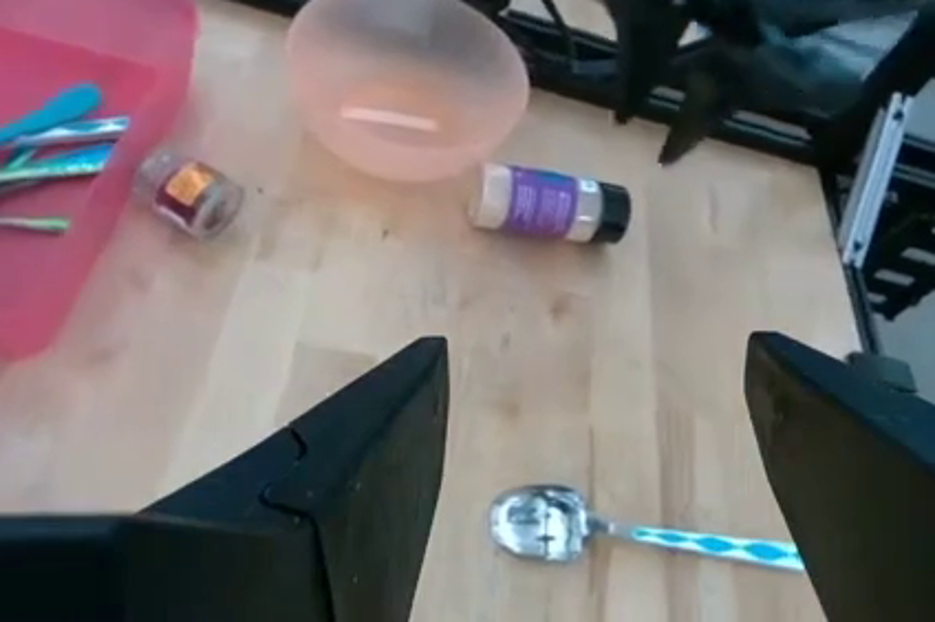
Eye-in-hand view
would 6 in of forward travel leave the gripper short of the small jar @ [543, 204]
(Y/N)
Y
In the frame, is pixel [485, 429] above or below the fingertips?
below
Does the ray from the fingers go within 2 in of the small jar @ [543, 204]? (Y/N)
N
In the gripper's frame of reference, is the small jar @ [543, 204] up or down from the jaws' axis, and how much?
down by 3.8 in
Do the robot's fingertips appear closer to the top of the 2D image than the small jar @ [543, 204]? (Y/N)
N
